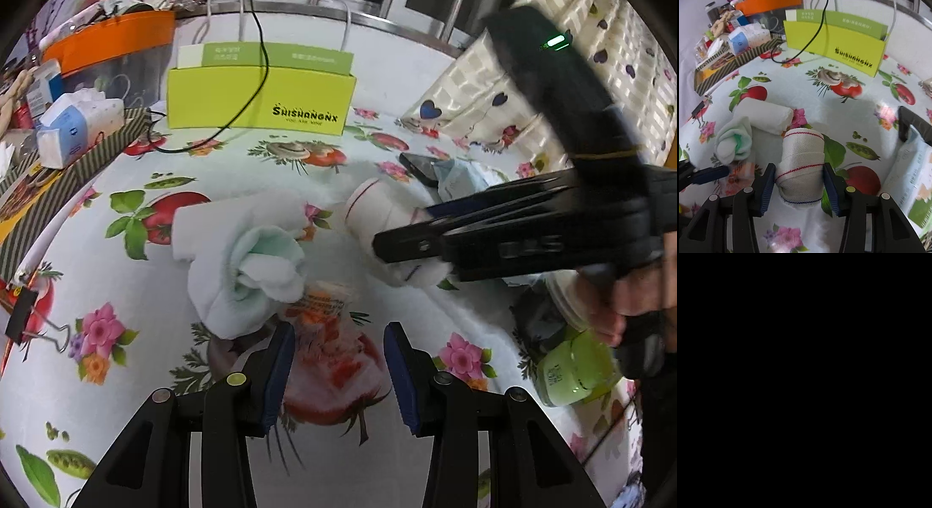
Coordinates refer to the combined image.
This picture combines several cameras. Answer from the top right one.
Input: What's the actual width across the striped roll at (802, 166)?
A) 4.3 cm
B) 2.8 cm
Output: A
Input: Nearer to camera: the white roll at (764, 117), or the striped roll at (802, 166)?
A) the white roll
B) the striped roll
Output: B
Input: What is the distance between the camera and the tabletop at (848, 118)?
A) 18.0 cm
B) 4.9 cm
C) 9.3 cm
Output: A
